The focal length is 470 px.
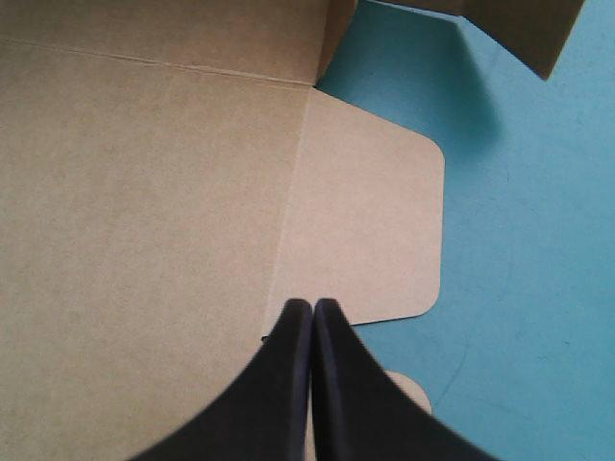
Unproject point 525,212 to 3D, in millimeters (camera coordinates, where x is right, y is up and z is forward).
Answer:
(140, -3, 306)

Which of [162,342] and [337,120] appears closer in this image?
[162,342]

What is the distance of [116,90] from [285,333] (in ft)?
0.940

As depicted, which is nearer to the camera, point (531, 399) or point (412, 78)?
point (531, 399)

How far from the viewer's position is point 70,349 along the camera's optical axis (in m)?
0.256

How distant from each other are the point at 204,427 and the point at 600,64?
15.88 inches

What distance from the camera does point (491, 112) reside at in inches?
13.34

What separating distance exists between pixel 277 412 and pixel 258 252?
216mm

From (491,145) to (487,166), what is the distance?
1.8 cm

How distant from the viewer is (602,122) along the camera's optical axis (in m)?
0.339

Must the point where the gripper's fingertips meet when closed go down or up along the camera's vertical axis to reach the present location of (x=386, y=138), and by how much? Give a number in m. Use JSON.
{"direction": "up", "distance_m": 0.080}

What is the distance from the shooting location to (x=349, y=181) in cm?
31.0

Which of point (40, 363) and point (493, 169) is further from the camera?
point (493, 169)

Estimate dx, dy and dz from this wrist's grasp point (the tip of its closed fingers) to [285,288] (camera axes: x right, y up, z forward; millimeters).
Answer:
(-13, -15, 154)

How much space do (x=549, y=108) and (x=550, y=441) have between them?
0.220 m

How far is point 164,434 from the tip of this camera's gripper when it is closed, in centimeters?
16.1

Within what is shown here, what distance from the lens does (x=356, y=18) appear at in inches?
14.66

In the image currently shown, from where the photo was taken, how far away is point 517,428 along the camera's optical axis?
0.823ft

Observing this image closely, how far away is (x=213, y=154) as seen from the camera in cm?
31.3

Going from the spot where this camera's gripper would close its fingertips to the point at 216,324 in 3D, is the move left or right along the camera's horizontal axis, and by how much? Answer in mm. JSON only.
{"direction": "left", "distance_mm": 51}

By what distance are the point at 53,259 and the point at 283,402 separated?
24.7 cm

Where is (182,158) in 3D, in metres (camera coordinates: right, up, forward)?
(-0.081, 0.032, 0.310)

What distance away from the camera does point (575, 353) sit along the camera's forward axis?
0.882 ft

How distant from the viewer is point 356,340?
97 millimetres

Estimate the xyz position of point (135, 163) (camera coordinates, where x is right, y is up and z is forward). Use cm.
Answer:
(-10.9, 2.9, 30.7)
